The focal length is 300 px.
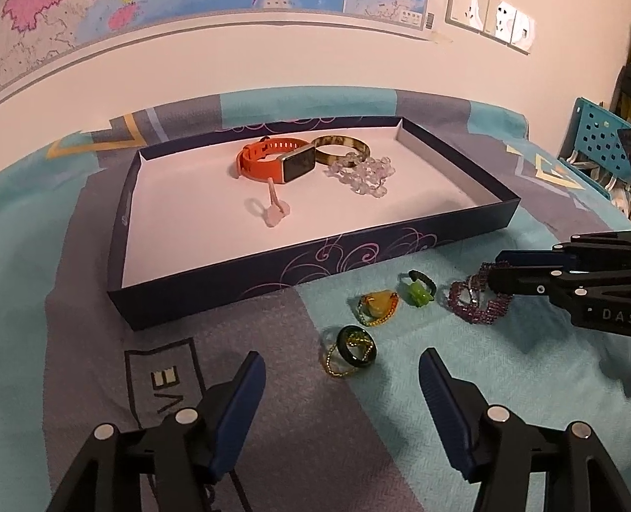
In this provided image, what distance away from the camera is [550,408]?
0.375ft

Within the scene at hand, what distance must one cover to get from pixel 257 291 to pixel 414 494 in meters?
0.13

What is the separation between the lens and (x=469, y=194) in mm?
265

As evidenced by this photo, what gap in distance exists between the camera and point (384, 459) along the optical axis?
0.10 m

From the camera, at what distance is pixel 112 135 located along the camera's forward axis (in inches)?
11.38

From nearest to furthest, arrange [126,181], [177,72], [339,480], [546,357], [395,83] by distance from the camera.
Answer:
[339,480] < [546,357] < [126,181] < [177,72] < [395,83]

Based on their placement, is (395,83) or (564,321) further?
(395,83)

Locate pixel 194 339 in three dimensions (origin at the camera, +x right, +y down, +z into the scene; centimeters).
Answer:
(-6.3, 4.2, 14.3)

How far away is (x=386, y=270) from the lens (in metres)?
0.19

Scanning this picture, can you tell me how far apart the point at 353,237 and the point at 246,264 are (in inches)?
2.28

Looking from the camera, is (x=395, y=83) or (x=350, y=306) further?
(x=395, y=83)

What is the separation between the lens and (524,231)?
23.1 centimetres

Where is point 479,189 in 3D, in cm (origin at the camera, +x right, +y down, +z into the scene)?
(15.3, -6.6, 25.3)

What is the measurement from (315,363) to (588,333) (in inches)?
7.84

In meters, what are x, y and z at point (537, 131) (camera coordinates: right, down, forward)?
(0.558, -0.339, 0.580)

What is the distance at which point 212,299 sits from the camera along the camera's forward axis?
0.15m

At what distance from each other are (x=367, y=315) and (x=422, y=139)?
24.2 centimetres

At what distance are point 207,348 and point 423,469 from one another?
11.6cm

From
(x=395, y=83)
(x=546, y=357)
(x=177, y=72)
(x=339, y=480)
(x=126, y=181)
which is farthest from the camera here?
(x=395, y=83)

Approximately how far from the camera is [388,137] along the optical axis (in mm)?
342

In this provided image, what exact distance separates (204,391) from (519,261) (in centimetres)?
20.4

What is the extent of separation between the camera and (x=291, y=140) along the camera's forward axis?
0.28 meters

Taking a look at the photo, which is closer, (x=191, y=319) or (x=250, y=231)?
(x=191, y=319)
